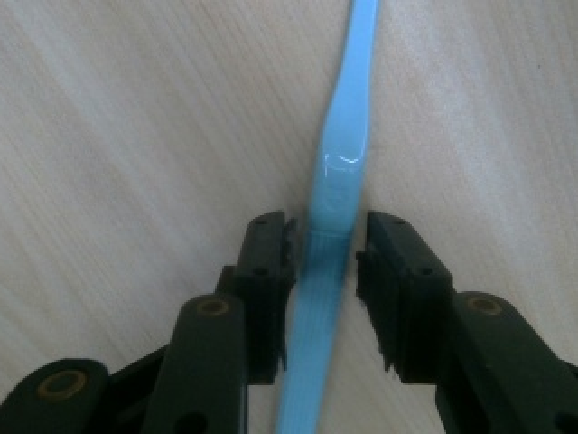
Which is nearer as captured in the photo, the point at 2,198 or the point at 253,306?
the point at 253,306

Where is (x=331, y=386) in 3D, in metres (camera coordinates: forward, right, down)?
(0.129, 0.014, 0.056)

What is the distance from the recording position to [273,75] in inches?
3.88

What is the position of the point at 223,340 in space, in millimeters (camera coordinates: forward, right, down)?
(60, -10, 19)

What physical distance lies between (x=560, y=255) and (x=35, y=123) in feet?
0.49

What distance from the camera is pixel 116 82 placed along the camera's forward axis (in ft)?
0.32

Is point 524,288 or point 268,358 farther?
point 524,288

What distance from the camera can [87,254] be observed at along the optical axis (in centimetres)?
11.4

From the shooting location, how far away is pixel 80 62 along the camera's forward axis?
97 millimetres

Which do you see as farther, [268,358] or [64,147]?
[64,147]

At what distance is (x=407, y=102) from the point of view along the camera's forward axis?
99mm

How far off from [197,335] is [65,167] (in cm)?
7.2

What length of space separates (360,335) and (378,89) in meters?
0.07

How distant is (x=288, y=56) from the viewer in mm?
97

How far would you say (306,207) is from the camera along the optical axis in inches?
4.32

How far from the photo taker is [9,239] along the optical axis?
0.11 meters

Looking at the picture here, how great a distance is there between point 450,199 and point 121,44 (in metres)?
0.09

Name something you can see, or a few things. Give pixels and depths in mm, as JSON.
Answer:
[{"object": "blue handle", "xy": [345, 109], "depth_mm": 98}]
